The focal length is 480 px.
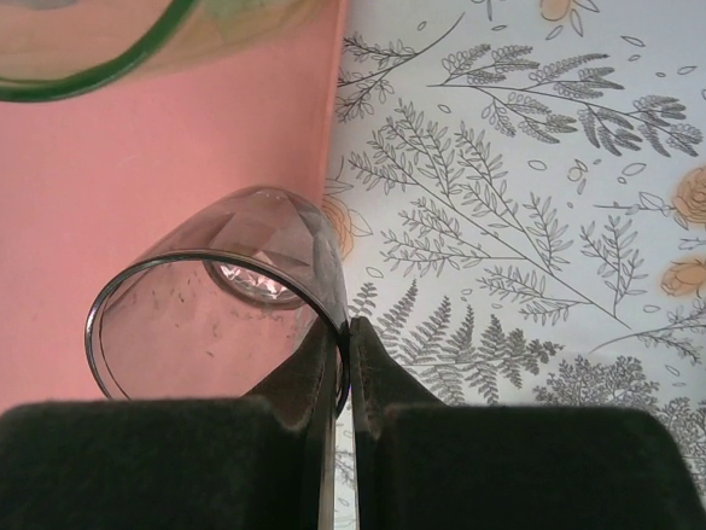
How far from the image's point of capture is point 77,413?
3.4 cm

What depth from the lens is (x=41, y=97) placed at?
0.218m

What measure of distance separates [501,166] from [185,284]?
140mm

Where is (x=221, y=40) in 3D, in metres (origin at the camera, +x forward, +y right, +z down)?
(0.197, -0.055, -0.094)

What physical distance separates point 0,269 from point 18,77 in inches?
4.36

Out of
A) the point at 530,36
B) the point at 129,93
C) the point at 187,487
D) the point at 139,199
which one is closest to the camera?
the point at 187,487

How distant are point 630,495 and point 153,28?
228mm

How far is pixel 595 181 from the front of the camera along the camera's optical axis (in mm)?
205

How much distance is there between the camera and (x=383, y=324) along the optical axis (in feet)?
0.818

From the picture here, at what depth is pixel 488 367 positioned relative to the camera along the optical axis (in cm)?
25.2

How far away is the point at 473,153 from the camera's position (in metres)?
0.207

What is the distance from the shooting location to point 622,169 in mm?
201

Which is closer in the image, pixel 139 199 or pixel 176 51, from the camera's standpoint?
pixel 176 51

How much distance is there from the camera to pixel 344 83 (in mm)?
202

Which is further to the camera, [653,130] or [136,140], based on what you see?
[136,140]

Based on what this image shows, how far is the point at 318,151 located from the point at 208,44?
6.4 cm

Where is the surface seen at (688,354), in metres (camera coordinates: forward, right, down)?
(0.233, 0.165, 0.044)
